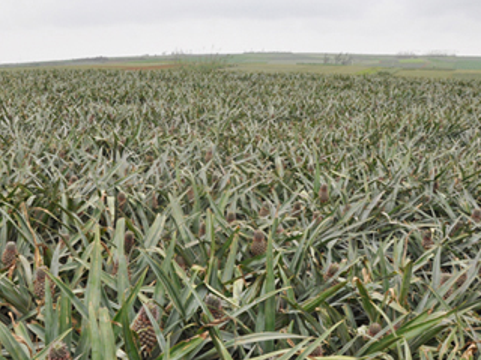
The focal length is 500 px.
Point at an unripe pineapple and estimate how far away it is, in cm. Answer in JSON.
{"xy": [145, 329], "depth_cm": 146.3}
